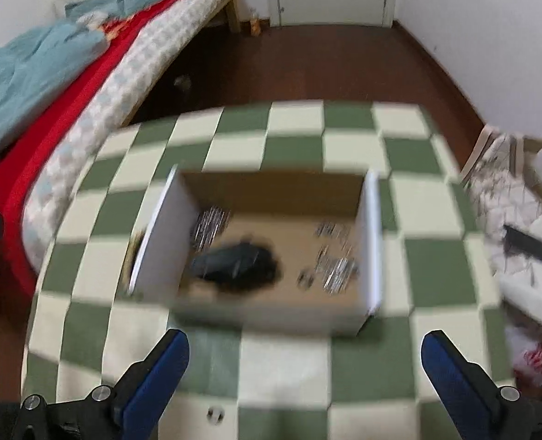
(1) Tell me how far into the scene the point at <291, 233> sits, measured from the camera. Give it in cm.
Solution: 28.6 cm.
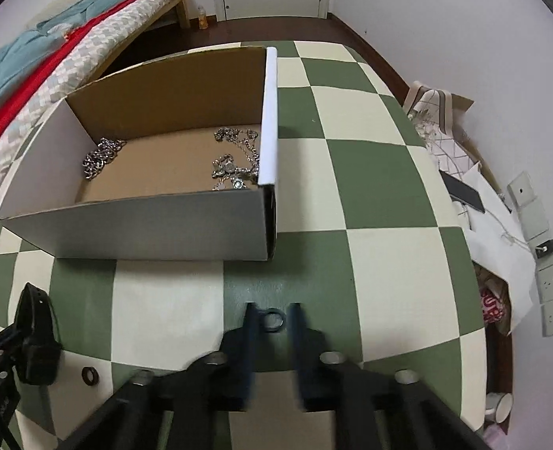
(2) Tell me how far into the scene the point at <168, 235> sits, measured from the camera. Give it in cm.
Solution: 10.5 cm.
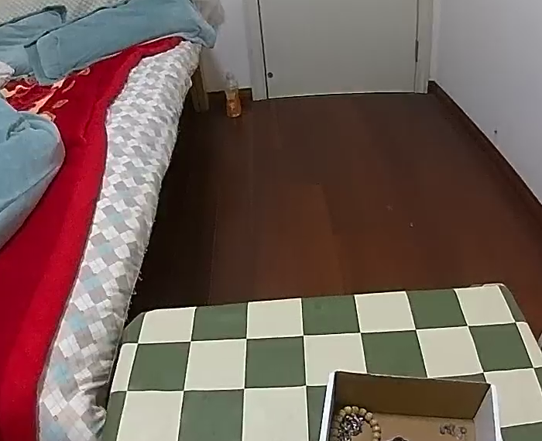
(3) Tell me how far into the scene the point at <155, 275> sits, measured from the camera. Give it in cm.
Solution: 141.9 cm.
